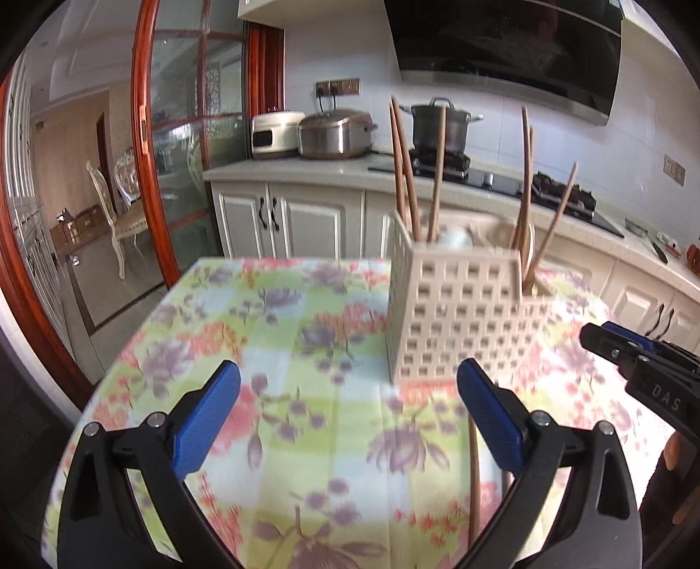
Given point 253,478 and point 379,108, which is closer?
point 253,478

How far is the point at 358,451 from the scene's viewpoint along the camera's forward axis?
19.3 cm

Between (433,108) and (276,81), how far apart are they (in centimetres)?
103.3

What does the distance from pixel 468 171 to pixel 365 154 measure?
0.450 metres

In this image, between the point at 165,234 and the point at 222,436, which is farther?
the point at 165,234

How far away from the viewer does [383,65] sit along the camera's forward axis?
3.077 feet

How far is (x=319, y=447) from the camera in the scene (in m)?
0.195

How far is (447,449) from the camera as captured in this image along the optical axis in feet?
0.621

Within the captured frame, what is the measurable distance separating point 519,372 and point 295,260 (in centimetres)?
38.3

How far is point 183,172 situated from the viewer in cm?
106.1

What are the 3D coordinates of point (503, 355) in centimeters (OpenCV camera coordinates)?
(14.9, 6.4, 22.5)

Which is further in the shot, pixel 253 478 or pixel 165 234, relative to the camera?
pixel 165 234

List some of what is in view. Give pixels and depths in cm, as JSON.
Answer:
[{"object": "tablecloth", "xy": [280, 314], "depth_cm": 34.0}]

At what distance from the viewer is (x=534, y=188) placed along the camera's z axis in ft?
2.371

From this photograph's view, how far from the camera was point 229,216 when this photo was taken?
3.534ft

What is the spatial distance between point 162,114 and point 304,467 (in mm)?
1386

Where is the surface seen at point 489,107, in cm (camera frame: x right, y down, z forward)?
(59.4, -76.3, 83.3)

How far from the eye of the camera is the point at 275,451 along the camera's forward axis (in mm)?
189
